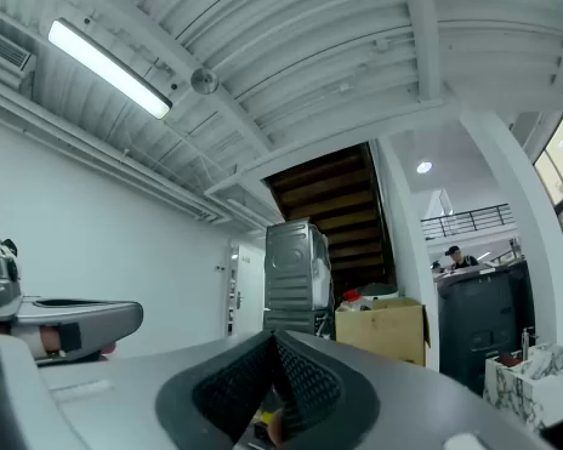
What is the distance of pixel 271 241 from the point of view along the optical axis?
176.3 cm

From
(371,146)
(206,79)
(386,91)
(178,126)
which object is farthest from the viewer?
(371,146)

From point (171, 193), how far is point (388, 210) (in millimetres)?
2709

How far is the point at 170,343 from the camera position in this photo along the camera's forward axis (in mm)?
1875

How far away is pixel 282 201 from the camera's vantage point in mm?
2424

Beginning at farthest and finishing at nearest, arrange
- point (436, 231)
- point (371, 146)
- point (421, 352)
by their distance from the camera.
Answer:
point (436, 231) > point (371, 146) > point (421, 352)

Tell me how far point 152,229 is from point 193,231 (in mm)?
660

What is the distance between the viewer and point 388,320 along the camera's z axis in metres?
0.851

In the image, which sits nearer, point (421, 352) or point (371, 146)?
point (421, 352)

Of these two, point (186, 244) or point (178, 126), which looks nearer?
point (178, 126)

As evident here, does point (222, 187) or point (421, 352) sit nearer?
point (421, 352)

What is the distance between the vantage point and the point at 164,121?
1.333 meters

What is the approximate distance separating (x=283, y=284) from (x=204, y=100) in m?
1.791

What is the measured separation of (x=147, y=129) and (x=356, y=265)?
3232 millimetres

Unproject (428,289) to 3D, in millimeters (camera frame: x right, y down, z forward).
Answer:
(954, 392, 953)

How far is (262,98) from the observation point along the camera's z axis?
4.848 feet

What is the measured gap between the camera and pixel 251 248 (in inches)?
145.77

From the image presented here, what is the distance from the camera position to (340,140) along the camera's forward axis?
161.8 cm

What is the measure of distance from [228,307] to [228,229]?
1.394 m

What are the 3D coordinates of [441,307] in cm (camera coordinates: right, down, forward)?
(120.7, 58.8, 104.0)

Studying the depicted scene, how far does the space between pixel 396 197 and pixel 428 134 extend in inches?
111.66

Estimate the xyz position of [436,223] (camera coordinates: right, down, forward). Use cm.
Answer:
(448.3, -12.6, 444.5)

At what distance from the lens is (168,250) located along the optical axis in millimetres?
2228
